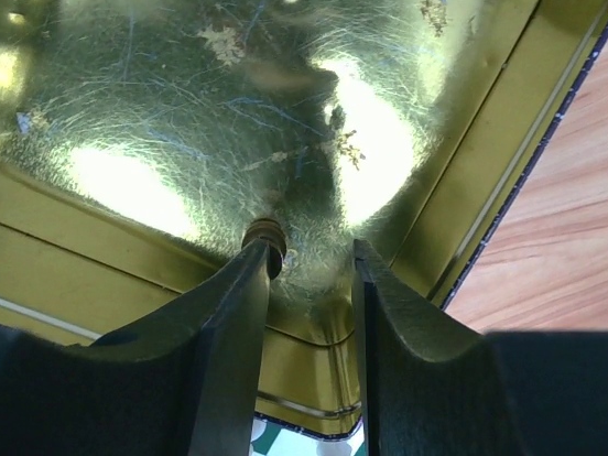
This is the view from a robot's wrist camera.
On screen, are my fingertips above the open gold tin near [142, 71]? no
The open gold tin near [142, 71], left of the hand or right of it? left
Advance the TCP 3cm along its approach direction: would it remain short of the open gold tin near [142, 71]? yes
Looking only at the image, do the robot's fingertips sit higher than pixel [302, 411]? yes
